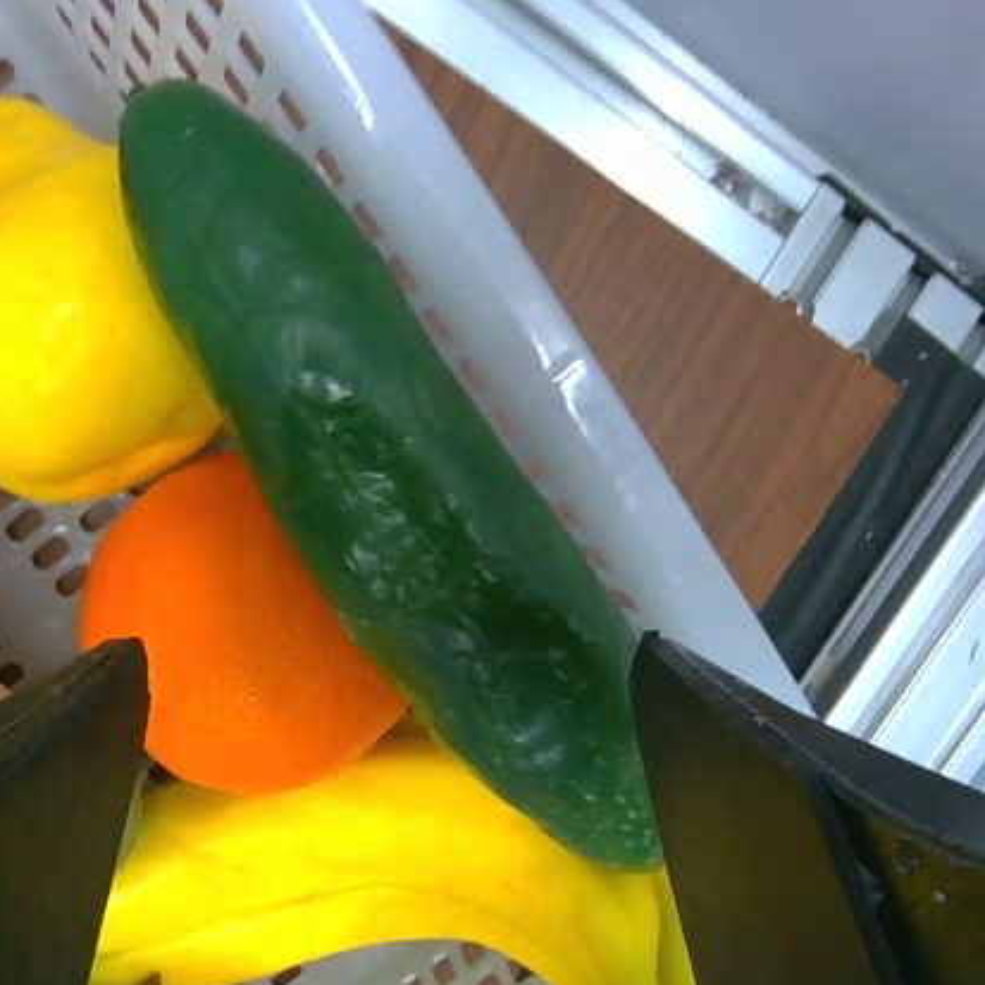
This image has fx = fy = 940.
How far from the camera would you say the dark green cucumber seen at (378, 556) is?
15 centimeters
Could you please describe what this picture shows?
A gripper with dark fingers is positioned over a white perforated basket holding a green cucumber, a round orange fruit and yellow produce, with a brown wood-grain panel and metal framing beyond it.
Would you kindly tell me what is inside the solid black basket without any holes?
The basket is actually white with small holes, and it holds fruit and vegetable items.
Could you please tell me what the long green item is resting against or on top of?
It lies across the round orange fruit and the yellow banana-like item in the basket.
Which is nearer the gripper: the banana seen at (401, 890), or the point seen at (41, 318)?
the point seen at (41, 318)
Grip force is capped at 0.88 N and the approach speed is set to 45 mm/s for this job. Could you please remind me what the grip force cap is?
0.88 N
